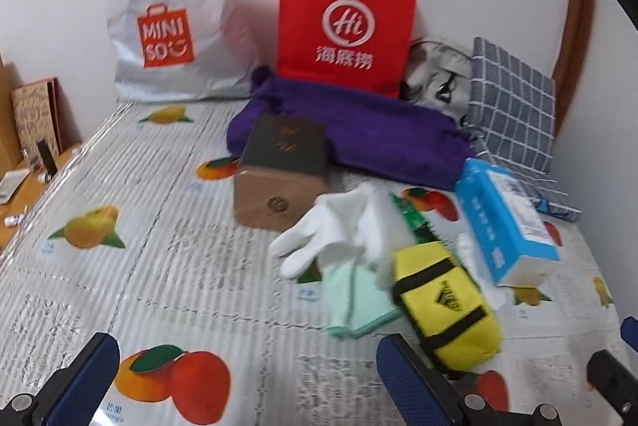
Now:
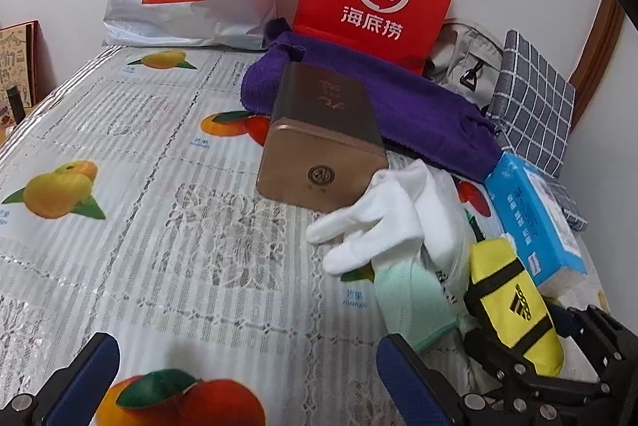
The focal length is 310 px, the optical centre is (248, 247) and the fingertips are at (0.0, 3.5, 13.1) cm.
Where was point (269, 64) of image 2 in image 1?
[248, 114]
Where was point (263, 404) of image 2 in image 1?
[230, 369]
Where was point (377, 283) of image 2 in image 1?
[324, 284]
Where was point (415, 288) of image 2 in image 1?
[356, 286]
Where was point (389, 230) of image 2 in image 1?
[318, 242]
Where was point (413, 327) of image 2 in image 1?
[352, 316]
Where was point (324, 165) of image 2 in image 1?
[278, 197]
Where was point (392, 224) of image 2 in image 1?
[320, 237]
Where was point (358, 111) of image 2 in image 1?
[308, 149]
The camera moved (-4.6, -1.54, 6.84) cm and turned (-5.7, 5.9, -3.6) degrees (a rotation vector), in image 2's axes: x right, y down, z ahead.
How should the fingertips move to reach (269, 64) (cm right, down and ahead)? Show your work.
Same point in image 1: (248, 114)
Lens distortion: noticeable, but triangulation still works here
Without the rotation = (248, 114) rotated by (5.7, -5.9, 3.6) degrees = (225, 74)
Parallax in x = 225 − 269 = -44 px
Pixels from centre = 225 − 248 = -23 px
Depth = (focal length × move right − pixels from centre × move ahead) / parallax = (310 × (-4.6) − (-23) × 6.84) / (-44) = (-1426 − (-157.32)) / (-44) = -1268.68 / (-44) = 28.8 cm
Right of the camera ≈ 2.2 cm
Down from the camera ≈ -19.5 cm
From the fingertips = (right, down, depth) − fingertips = (2.2, -19.5, 28.8) − (0.0, 3.5, 13.1) = (2.2, -23.0, 15.7) cm
Would closing now pinch that exact spot? no
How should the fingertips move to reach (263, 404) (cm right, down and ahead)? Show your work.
Same point in image 1: (230, 369)
Lens distortion: noticeable, but triangulation still works here
Without the rotation = (230, 369) rotated by (5.7, -5.9, 3.6) degrees = (192, 334)
Parallax in x = 192 − 263 = -71 px
Pixels from centre = 192 − 248 = -56 px
Depth = (focal length × move right − pixels from centre × move ahead) / parallax = (310 × (-4.6) − (-56) × 6.84) / (-71) = (-1426 − (-383.04)) / (-71) = -1042.96 / (-71) = 14.7 cm
Right of the camera ≈ 0.8 cm
Down from the camera ≈ 8.1 cm
From the fingertips = (right, down, depth) − fingertips = (0.8, 8.1, 14.7) − (0.0, 3.5, 13.1) = (0.8, 4.6, 1.6) cm
Would closing now pinch that exact spot? no
